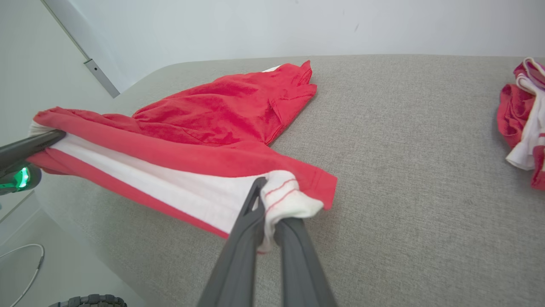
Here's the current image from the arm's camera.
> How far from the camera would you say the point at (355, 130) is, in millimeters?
244 mm
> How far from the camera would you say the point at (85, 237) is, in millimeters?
260 mm
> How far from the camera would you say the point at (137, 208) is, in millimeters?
264 mm
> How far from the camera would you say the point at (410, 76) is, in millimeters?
293 mm
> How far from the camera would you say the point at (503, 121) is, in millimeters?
198 mm
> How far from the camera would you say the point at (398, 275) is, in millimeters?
158 mm
